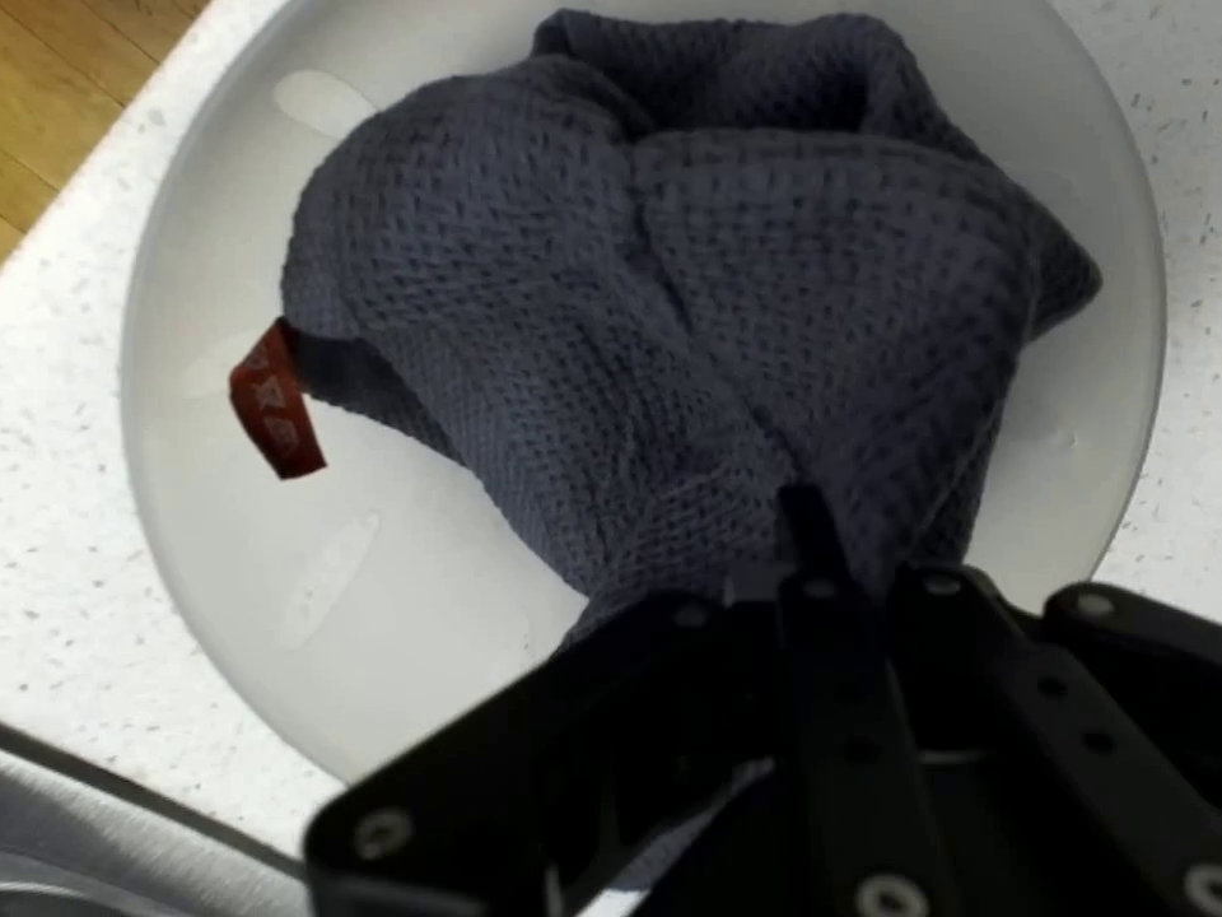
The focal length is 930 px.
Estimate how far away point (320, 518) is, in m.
0.218
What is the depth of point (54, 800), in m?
0.277
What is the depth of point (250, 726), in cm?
28.3
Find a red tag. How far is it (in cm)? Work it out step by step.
Position in the image: (269, 399)
Opposite edges: (256, 344), (289, 477)
Size in pixels = sqrt((289 - 256)**2 + (477 - 344)**2) = 137 px
Physical size ~ 2.8 cm
Depth = focal length * physical size / size in pixels = 930 * 2.8 / 137 = 19.0 cm
